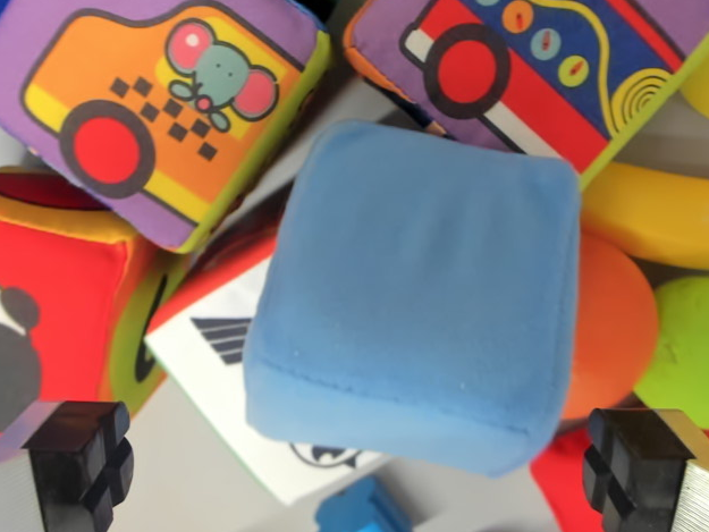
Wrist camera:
### What's the camera's distance to the point at column 479, row 13? Measure in inches. Number only.
6

### Camera-to-point at column 273, row 383 range? Measure in inches. Number only.
5

### Please determine whether the point at column 216, row 520 is closer to the camera than the point at column 276, row 338. (yes/no)
no

### Say the depth of the point at column 642, row 67. Measure in inches. Number only.
6

